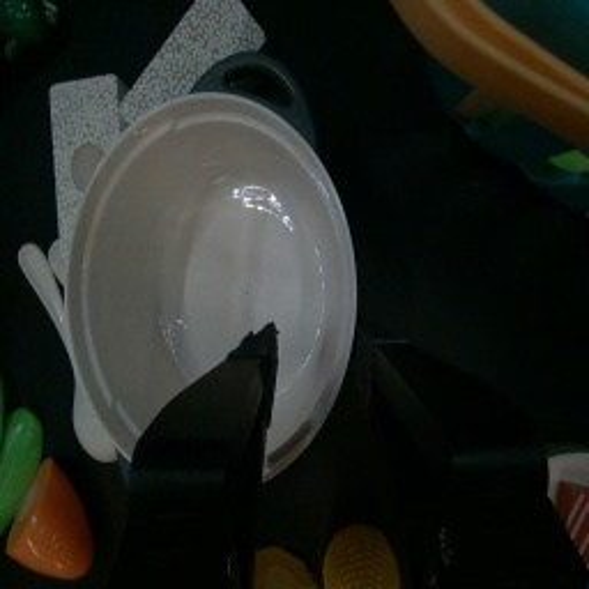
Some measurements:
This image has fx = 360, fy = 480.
Q1. Out of the surface at (x=454, y=228) and the surface at (x=210, y=447), which is closer in? Format: JSON
A1. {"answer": "surface at (x=210, y=447)"}

Q2. Tell me the distance between the camera and the surface at (x=346, y=192). Use m. Format: JSON
A2. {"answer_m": 0.191}

Q3. Depth estimate for the surface at (x=362, y=240), please. Use m. Format: JSON
A3. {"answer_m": 0.189}

Q4. What is the depth value of the surface at (x=528, y=449)? Use m. Format: JSON
A4. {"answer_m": 0.071}

Q5. Is the surface at (x=403, y=293) farther from the camera than the surface at (x=394, y=357), or is it the other way around? Format: JSON
A5. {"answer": "surface at (x=403, y=293)"}

Q6. What is the distance between the surface at (x=454, y=228) and the surface at (x=210, y=447), measured point to point? Use m. Format: JSON
A6. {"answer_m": 0.157}

Q7. Distance, the surface at (x=346, y=192) to the surface at (x=528, y=449)? Use m. Format: JSON
A7. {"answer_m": 0.137}

